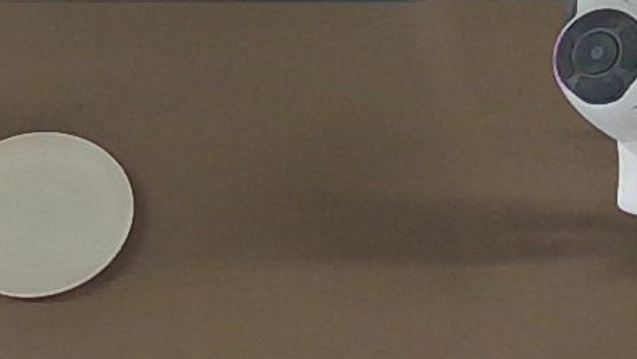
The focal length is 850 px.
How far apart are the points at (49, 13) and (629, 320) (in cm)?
84.3
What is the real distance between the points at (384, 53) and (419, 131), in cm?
14.4
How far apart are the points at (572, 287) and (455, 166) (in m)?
0.199
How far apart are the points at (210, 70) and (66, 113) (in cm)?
20.7
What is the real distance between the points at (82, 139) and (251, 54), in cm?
27.8
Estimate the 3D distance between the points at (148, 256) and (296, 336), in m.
0.193
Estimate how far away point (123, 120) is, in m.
1.116
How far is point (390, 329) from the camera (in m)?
0.952
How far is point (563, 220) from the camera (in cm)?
103.5
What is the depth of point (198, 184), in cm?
106.0
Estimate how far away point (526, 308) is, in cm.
96.6
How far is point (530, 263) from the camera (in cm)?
99.6
